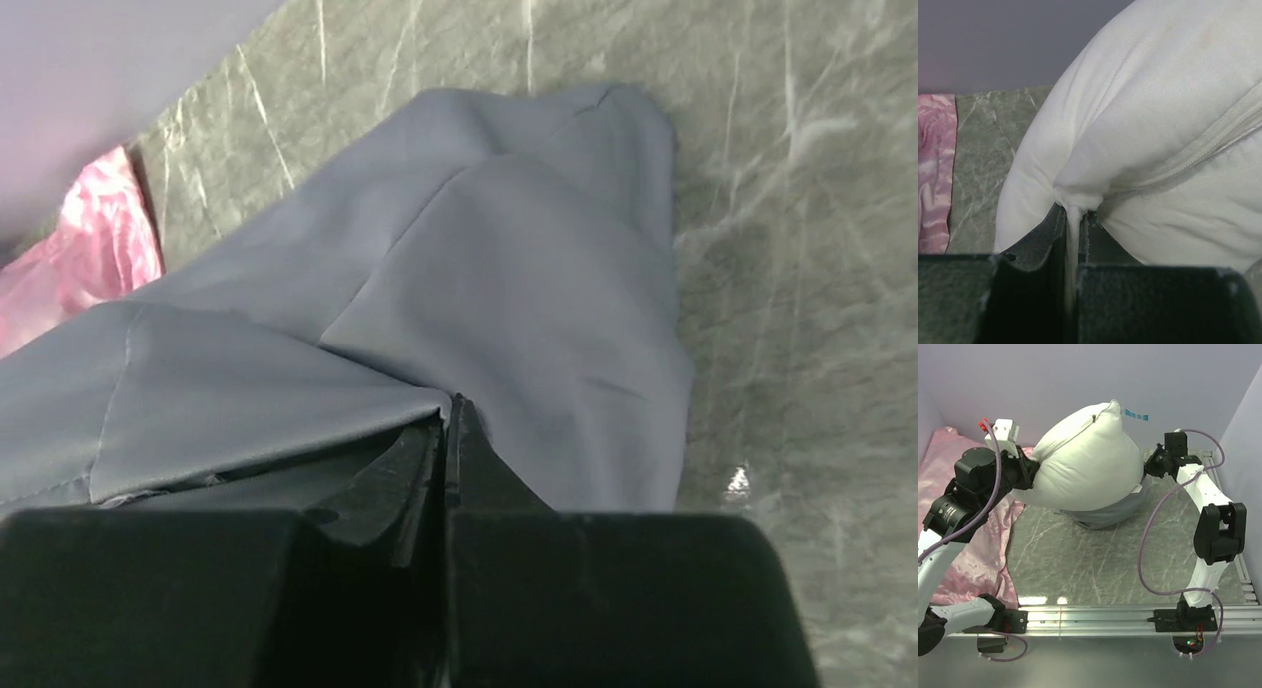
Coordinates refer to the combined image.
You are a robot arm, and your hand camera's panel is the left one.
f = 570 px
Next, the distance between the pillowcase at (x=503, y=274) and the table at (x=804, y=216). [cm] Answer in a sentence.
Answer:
I'd say 13.1 cm.
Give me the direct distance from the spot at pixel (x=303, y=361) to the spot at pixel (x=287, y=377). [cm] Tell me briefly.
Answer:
Somewhere around 0.6 cm.
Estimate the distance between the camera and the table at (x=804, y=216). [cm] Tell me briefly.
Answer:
Close to 22.8 cm.
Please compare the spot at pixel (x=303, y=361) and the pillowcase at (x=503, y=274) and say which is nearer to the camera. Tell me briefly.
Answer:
the spot at pixel (x=303, y=361)
